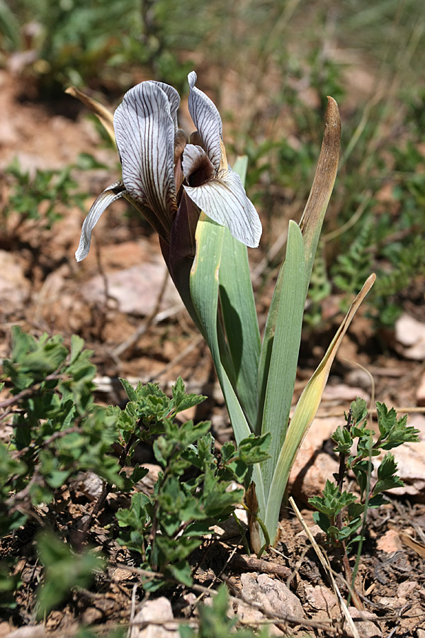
- the iris flower est. width: 67 mm
- the small green seedling located at (x=360, y=465) span: 68 mm
- the dark veined petal located at (x=147, y=148) est. width: 20 mm
- the small stone located at (x=270, y=595) maximum length: 27 mm
- the low growing plant located at (x=225, y=267) end-to-end length: 184 mm
- the dark veined petal located at (x=147, y=148) longest visible dimension: 55 mm
- the low growing plant located at (x=225, y=267) width estimate: 95 mm
- depth to the iris flower: 294 mm
